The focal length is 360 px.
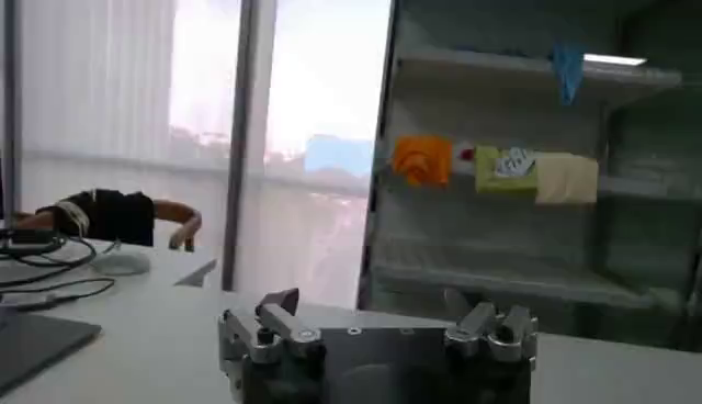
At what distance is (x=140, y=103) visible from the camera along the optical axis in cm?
187.6

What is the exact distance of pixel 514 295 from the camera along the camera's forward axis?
151.2 cm

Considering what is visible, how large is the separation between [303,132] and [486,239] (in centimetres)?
98.6

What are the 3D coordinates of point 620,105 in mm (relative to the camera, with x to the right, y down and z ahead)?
(1062, -398, 1420)

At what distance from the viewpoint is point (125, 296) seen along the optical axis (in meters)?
0.59

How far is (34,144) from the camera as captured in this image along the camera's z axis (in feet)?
6.41

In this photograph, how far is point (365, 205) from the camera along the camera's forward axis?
5.762 feet

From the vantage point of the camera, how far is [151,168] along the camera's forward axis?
1.90 m

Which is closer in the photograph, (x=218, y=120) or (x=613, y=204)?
(x=613, y=204)

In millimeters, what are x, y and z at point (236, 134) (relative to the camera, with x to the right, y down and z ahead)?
(-579, -361, 1810)

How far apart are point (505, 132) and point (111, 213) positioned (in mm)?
1715

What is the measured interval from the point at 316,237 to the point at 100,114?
1.33 m

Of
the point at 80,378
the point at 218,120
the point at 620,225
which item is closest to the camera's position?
the point at 80,378

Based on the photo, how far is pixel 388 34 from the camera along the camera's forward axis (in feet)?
5.02

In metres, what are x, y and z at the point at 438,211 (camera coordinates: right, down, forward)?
(0.366, 0.020, 1.542)

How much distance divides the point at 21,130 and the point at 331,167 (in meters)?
1.72

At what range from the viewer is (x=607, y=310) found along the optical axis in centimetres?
135.6

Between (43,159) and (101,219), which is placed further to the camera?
(43,159)

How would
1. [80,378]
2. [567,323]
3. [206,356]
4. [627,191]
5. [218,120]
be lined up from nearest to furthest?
[80,378]
[206,356]
[627,191]
[567,323]
[218,120]

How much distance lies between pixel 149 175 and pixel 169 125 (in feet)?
0.93

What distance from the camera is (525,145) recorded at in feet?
4.99

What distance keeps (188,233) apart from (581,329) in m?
1.65

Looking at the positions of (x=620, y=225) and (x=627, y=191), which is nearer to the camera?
(x=627, y=191)
